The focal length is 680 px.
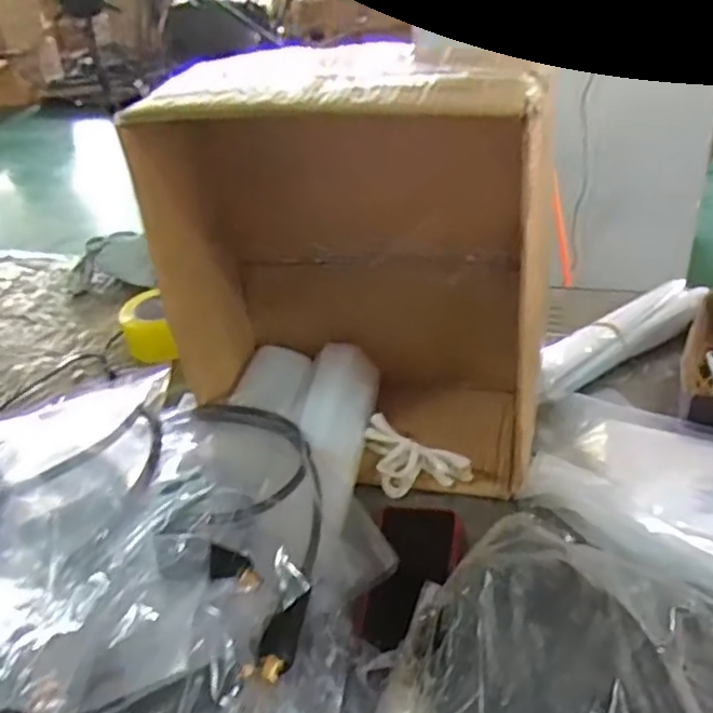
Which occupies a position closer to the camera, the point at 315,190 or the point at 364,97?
the point at 364,97

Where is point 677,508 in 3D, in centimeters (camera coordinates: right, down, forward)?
(28.9, 13.6, 61.0)

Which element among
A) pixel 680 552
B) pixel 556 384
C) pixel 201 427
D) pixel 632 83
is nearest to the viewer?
pixel 680 552

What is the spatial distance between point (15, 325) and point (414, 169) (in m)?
0.732

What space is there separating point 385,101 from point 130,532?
357mm

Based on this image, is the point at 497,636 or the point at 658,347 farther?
the point at 658,347

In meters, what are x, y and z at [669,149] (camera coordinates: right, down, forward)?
(0.648, -0.429, 1.407)

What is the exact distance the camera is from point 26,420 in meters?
0.589

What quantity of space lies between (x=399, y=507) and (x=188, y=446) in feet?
0.754

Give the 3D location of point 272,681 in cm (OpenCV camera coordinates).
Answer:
(-5.9, 23.0, 48.2)

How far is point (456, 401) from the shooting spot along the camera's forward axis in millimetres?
782

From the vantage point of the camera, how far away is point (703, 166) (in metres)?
1.428

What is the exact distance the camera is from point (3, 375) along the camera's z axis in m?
0.979

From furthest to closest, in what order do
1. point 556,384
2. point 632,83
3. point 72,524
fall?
point 632,83
point 556,384
point 72,524

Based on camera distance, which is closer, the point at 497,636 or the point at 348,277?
the point at 497,636

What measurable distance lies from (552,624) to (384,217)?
429 millimetres

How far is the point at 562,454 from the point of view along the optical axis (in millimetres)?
740

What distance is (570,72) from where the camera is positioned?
1.315m

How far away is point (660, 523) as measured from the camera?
0.590 meters

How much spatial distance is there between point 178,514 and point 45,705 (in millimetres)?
159

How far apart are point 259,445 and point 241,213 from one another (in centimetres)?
26.3

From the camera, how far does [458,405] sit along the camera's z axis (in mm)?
781

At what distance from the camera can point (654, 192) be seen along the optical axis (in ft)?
4.728
